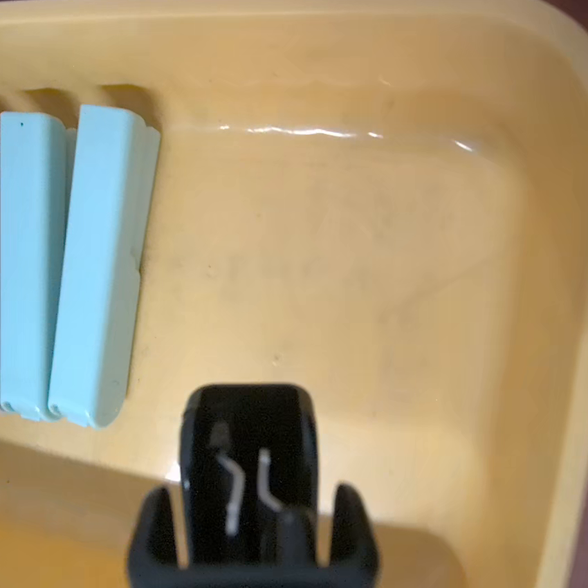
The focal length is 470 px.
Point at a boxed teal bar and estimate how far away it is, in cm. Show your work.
Pixel: (115, 139)
Opposite edges: (63, 262), (139, 272)
Span in the image = sqrt((139 - 63)^2 + (272 - 262)^2) = 77 px
True span: about 3.4 cm
Depth = focal length * true span / span in the image = 470 * 3.4 / 77 = 20.8 cm
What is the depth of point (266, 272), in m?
0.226
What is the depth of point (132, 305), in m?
0.233
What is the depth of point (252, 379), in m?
0.234
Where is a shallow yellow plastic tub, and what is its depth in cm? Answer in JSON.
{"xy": [391, 205], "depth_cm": 20.8}
